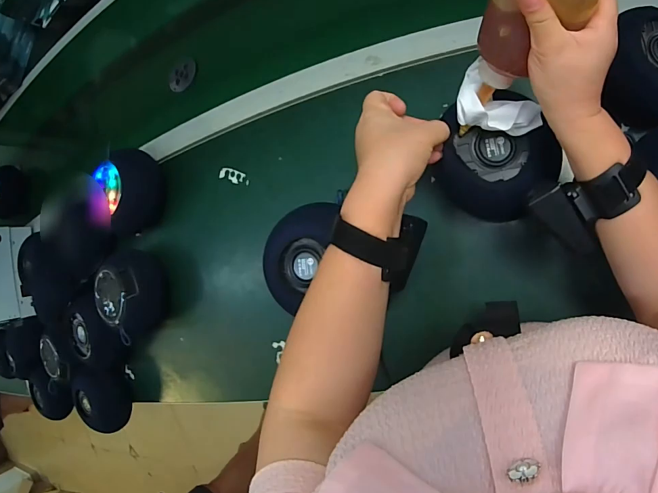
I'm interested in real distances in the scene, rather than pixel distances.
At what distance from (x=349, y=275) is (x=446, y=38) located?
330 millimetres

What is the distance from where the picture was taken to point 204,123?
23.74 inches

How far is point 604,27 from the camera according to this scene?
0.692ft

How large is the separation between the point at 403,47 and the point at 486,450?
0.457m

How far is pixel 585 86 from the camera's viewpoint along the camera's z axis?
23.2cm

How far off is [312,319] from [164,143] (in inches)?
18.38

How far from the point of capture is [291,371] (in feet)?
1.016

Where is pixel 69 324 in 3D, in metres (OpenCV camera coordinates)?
(-0.486, 0.134, 0.646)

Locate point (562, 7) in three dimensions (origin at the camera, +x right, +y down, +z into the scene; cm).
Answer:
(14.2, -16.1, 20.7)

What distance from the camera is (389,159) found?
0.323 m

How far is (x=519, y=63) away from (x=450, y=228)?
0.253 metres

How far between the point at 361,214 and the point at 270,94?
1.047 ft

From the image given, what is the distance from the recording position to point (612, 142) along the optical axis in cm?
24.6

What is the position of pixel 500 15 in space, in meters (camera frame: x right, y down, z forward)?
(0.109, -0.161, 0.236)

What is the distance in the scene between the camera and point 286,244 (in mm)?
454

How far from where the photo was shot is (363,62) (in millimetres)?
496

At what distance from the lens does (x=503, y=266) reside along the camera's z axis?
0.449 m
